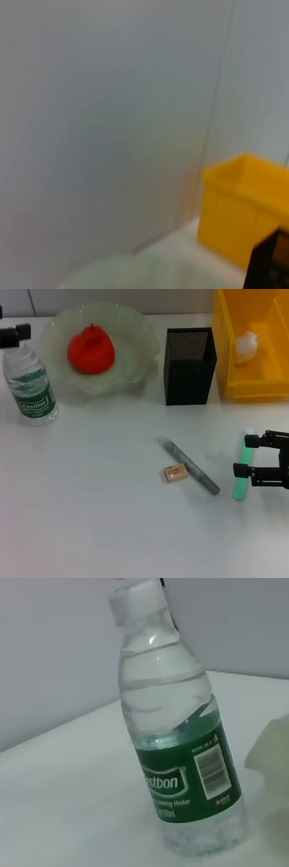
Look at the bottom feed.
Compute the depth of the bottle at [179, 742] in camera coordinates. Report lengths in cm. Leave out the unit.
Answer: 46.0
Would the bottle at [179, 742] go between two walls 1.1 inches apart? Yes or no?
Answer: no
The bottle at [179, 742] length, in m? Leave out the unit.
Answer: 0.177
